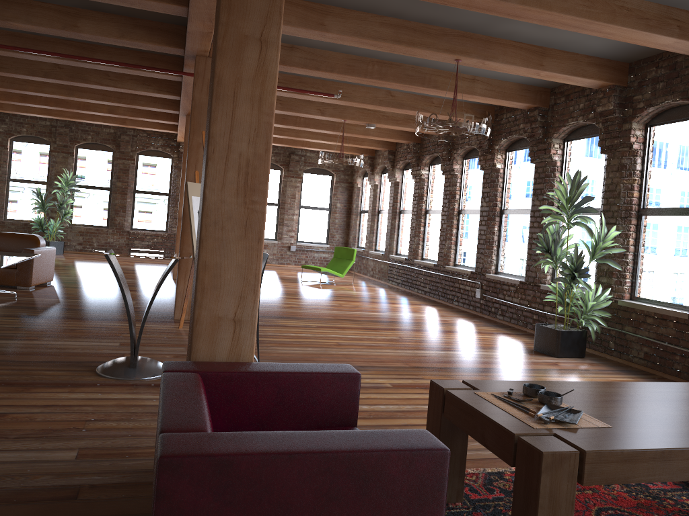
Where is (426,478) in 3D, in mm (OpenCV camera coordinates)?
(247, 748, 1799)

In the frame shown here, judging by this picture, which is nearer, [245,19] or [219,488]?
[219,488]

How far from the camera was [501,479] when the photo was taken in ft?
10.0

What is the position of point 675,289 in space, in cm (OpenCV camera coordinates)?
(345, 62, 621)

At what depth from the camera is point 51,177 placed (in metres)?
15.0

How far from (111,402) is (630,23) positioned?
4.99 m

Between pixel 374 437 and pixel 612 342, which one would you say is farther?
pixel 612 342

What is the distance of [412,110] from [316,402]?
7.21 meters

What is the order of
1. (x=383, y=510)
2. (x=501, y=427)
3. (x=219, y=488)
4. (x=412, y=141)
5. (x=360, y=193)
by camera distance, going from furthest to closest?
(x=360, y=193) > (x=412, y=141) > (x=501, y=427) > (x=383, y=510) > (x=219, y=488)

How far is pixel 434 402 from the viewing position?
278 cm

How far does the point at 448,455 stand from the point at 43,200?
1441 centimetres

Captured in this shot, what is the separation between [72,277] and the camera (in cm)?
1003

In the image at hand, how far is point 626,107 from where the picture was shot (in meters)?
6.81

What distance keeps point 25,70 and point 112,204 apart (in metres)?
6.69

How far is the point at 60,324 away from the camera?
20.1 ft

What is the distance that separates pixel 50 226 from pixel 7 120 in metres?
2.80

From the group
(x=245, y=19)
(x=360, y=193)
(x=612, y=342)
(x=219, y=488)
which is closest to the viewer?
(x=219, y=488)

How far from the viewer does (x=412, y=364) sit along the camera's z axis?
564cm

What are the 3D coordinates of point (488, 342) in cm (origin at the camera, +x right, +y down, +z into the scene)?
(174, 135, 720)

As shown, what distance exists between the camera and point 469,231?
34.7 feet

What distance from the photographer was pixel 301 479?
66.5 inches

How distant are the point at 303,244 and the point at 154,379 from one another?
12381 mm
